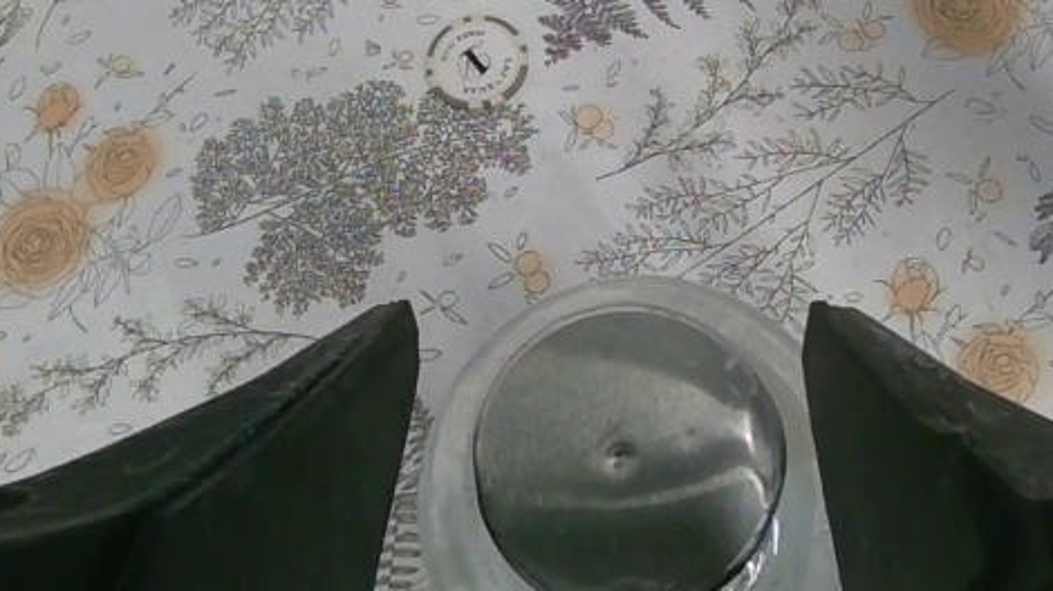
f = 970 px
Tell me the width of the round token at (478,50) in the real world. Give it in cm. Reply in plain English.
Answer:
The width of the round token at (478,50) is 4.0 cm.
